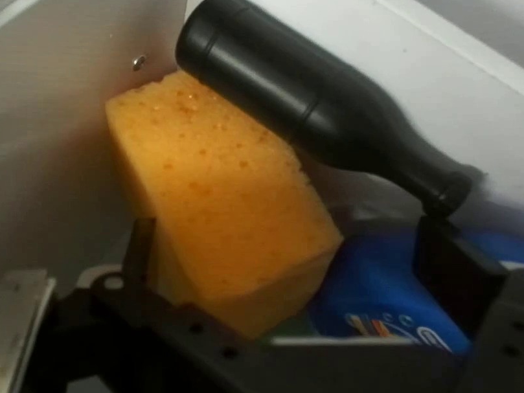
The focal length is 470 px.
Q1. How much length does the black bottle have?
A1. 11.3 centimeters

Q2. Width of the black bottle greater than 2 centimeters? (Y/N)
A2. Y

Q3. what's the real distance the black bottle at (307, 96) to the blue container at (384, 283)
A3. 7.0 centimeters

